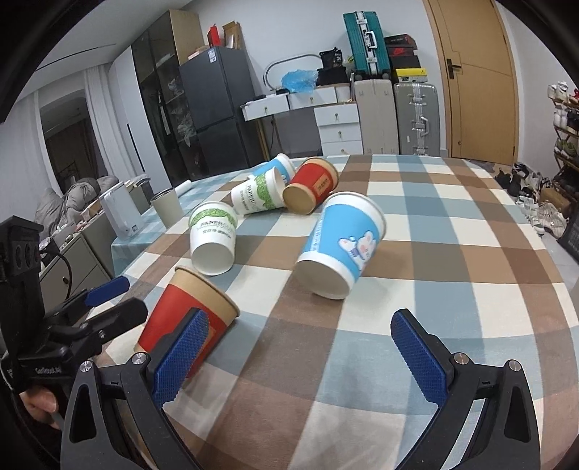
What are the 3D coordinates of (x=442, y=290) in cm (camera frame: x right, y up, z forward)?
(13.7, -3.9, 17.8)

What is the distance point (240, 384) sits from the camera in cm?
14.8

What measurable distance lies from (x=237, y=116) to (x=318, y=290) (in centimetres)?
207.9

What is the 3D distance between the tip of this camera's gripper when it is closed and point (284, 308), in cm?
8.0

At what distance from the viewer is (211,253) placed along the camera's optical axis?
0.245 meters

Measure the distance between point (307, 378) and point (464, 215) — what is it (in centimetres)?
30.2

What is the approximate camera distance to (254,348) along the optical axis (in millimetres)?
175

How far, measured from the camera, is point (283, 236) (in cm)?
30.6

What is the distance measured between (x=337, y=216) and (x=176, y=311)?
0.157 metres

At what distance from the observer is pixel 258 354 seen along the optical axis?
6.67 inches

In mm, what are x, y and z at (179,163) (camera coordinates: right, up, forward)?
(-1505, 1076, 2354)

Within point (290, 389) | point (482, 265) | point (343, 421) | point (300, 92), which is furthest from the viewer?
point (300, 92)

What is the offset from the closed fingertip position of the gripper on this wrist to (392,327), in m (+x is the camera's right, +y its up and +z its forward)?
(0.050, -0.006, -0.022)

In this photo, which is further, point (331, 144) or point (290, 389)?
point (331, 144)

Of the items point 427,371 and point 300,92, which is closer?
point 427,371

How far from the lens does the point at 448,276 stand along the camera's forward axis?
188 millimetres

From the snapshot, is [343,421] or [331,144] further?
[331,144]

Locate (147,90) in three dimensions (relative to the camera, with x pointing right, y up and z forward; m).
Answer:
(-1.862, 1.950, 1.708)

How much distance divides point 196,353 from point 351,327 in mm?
125

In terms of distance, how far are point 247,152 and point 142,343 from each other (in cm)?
211.3

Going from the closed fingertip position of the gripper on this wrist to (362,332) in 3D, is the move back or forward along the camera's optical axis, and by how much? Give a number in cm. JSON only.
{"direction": "forward", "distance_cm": 3.9}

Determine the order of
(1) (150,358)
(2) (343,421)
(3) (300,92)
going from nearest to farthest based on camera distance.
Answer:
(1) (150,358), (2) (343,421), (3) (300,92)

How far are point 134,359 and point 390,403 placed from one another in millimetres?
151

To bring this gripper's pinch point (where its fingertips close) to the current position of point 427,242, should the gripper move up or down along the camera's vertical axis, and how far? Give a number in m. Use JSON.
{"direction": "up", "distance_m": 0.044}

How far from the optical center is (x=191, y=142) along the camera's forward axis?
6.884 feet

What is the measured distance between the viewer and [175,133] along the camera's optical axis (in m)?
2.065

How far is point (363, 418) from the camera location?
0.111 m
